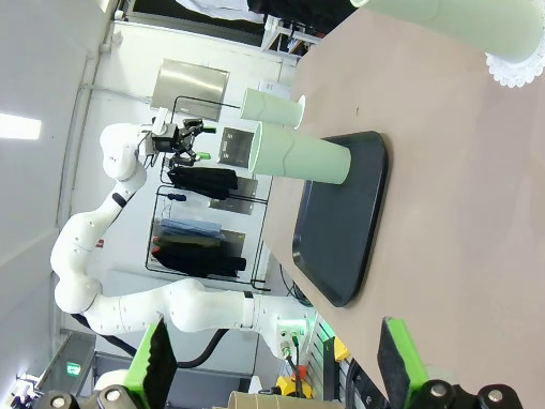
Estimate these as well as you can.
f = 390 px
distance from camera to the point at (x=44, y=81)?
~2.93m
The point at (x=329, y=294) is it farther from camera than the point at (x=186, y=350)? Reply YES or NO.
NO
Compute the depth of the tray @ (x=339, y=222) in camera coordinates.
~0.63m
